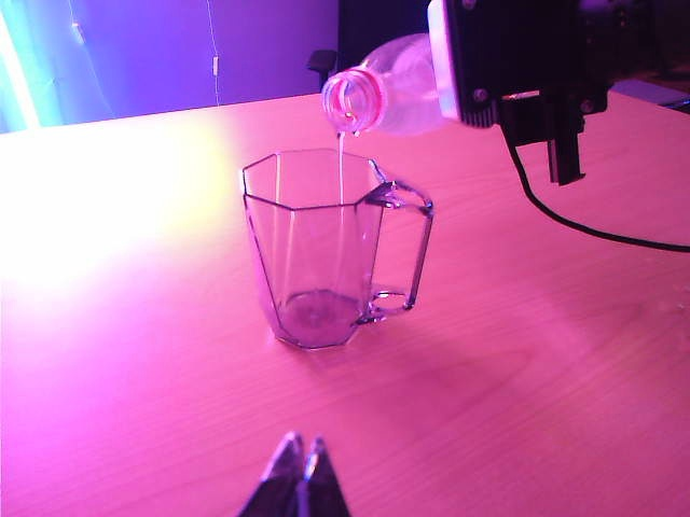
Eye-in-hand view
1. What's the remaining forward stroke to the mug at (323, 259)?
About 16.7 cm.
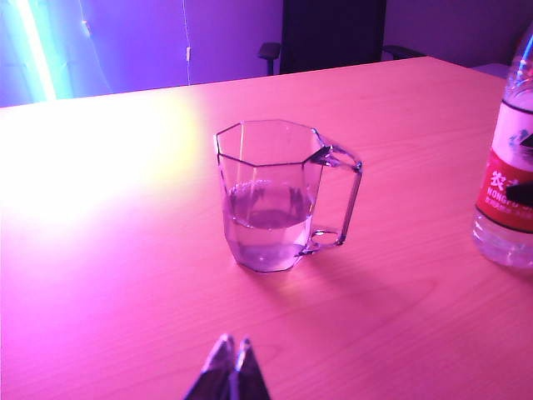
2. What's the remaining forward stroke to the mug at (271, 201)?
About 16.7 cm.
